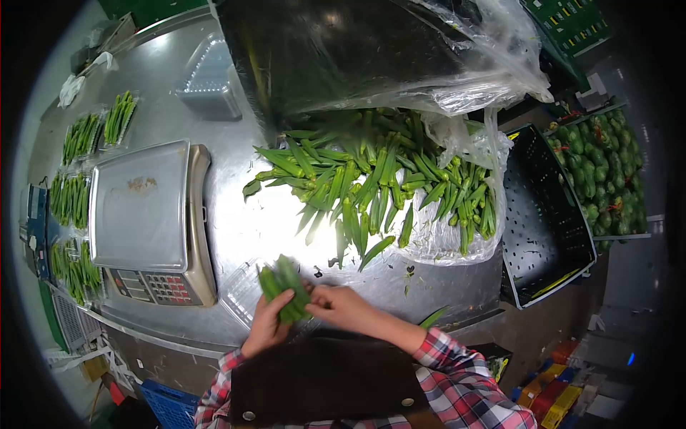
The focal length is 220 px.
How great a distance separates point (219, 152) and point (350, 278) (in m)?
0.403

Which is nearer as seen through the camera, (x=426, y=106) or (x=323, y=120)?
(x=426, y=106)

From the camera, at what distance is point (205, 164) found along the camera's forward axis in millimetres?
371

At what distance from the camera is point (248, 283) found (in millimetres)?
412

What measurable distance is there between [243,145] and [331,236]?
0.279m

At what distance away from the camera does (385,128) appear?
449 millimetres

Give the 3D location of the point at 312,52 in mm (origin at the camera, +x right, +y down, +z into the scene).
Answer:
(-36, -170, 182)

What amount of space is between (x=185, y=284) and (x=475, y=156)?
64.9 cm

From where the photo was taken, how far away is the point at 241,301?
1.317ft

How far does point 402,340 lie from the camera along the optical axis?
0.300 m

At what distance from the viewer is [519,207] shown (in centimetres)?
74.6

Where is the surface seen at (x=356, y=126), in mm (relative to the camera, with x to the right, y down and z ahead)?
(19, -182, 431)

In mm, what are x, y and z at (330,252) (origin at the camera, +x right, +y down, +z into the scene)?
(-35, 76, 450)

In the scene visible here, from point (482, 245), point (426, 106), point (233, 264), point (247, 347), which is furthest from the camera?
point (482, 245)

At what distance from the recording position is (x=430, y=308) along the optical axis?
475 millimetres

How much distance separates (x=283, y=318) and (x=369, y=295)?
199 mm

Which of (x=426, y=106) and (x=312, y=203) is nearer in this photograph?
(x=426, y=106)

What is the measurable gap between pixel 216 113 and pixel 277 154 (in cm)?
20.8

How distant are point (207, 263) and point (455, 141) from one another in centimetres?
54.0

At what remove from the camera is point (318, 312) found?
32.0 cm

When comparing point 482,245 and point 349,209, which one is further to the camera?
point 482,245

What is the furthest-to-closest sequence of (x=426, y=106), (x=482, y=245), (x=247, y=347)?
(x=482, y=245), (x=247, y=347), (x=426, y=106)

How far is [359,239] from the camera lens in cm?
45.2
